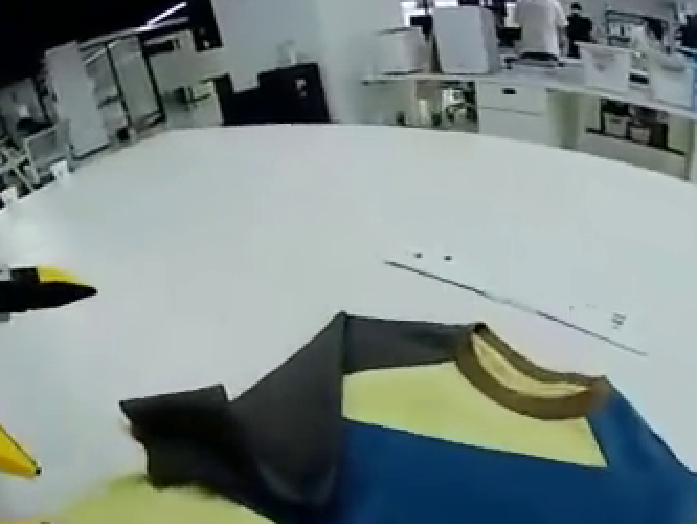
Query: Work out how far the spot at pixel column 344, row 359 is from the T-shirt at column 409, row 464. [cm] Leave out the unit.
Result: 11.8
Query: Is the spot at pixel column 442, row 325 set back farther from the camera than the T-shirt at column 409, row 464?
Result: Yep
Query: How far does the spot at pixel column 197, row 166 lie from the point of view of this shot? [cm] Leave out the unit.
Result: 108.6
Query: depth of the spot at pixel column 465, row 424
[cm] Leave out the unit.
Result: 28.4
Query: If you measured from the camera, would the spot at pixel column 80, row 202 or the spot at pixel column 467, row 57 be closer?
Result: spot at pixel column 80, row 202
Query: If I'm looking through this camera, how far away is the spot at pixel column 344, row 359? [cm] Leave out the unit.
Result: 35.8
Query: Estimate the distance between the camera and the spot at pixel column 237, row 95. [cm] Leave out the unit.
Result: 288.4
